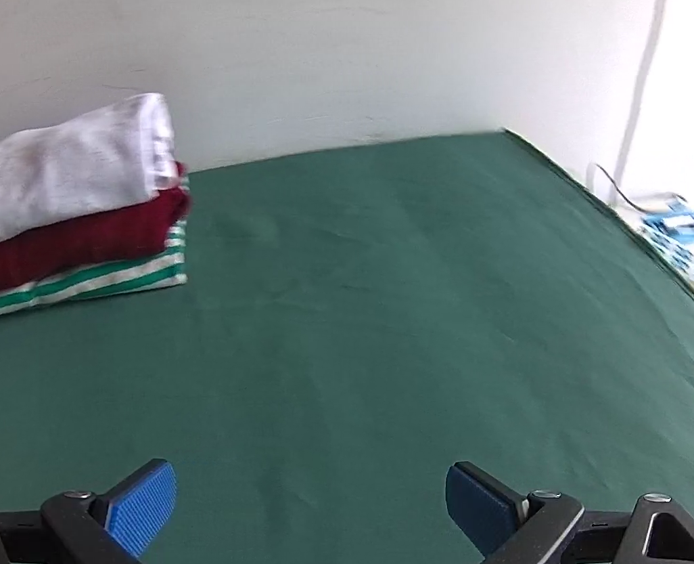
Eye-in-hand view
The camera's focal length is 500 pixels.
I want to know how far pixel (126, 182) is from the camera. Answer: 359 mm
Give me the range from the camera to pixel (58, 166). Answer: 346 mm
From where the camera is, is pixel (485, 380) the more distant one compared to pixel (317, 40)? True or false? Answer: false
